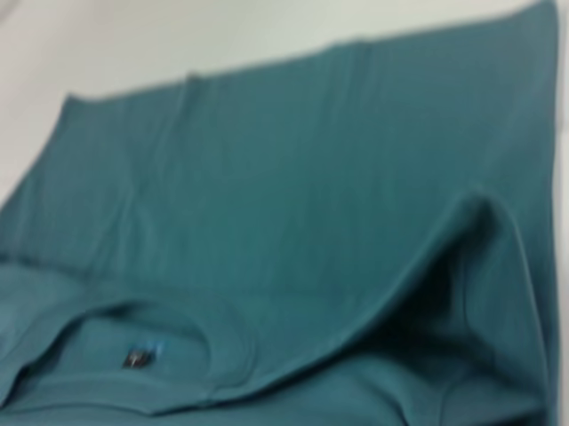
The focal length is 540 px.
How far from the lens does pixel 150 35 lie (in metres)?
0.724

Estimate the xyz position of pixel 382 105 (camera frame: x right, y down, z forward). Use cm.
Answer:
(7.5, -8.9, 43.6)

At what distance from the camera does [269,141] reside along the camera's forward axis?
472 mm

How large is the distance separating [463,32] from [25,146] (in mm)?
520

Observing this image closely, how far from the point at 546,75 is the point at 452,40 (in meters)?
0.092

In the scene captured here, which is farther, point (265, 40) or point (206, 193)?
point (265, 40)

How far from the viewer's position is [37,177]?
0.606 m

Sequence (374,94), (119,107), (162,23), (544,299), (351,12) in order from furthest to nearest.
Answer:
(162,23) → (119,107) → (351,12) → (374,94) → (544,299)

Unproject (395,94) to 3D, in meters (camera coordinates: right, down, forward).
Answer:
(0.085, -0.098, 0.436)

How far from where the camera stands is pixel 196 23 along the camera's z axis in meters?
0.685

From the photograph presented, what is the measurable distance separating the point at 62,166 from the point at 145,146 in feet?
0.372

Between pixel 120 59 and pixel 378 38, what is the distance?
1.227ft

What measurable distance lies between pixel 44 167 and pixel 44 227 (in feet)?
0.349

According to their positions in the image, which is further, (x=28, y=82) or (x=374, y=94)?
(x=28, y=82)

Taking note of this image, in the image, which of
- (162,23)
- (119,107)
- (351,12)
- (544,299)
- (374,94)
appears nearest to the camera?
(544,299)

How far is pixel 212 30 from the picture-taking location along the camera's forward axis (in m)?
0.655

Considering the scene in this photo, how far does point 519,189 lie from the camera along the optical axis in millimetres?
339

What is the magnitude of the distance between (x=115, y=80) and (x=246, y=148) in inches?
11.47

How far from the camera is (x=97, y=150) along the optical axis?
0.589 meters

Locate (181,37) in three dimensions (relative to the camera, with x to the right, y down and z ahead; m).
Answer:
(-0.135, -0.223, 0.678)

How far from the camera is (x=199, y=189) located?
475mm

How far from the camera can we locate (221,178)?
0.471m
